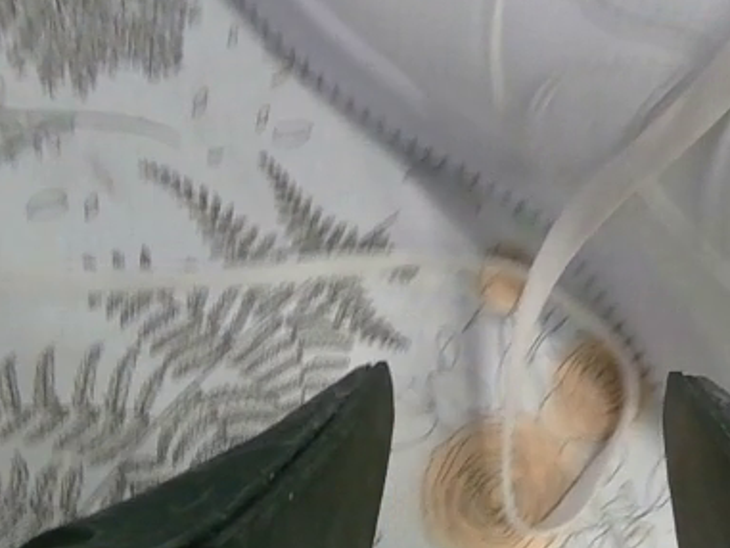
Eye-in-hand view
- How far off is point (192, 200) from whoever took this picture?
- 8.6 inches
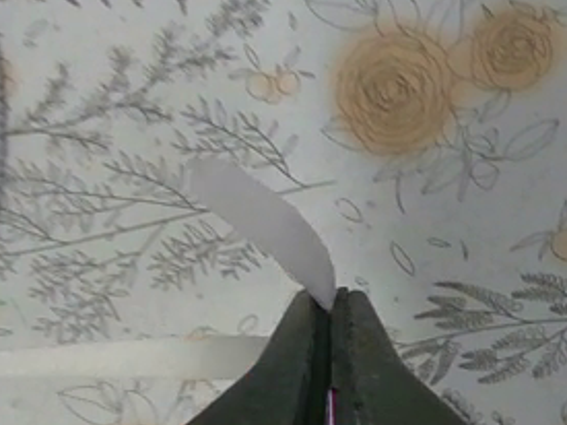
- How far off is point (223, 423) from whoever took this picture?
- 3.6 inches
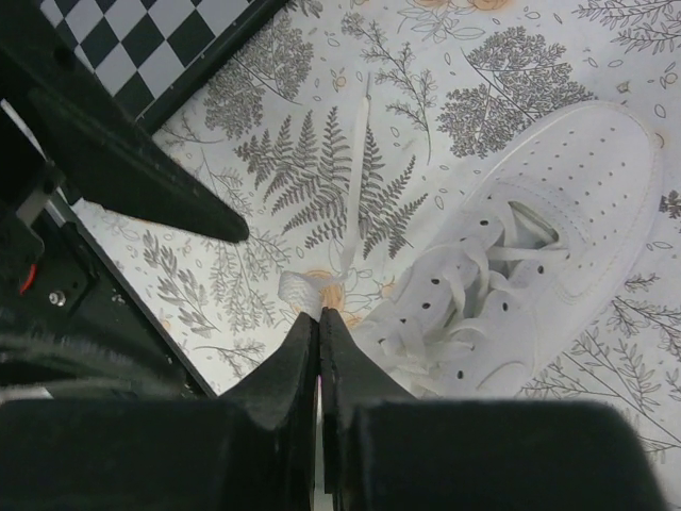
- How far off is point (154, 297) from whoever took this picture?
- 15.1 inches
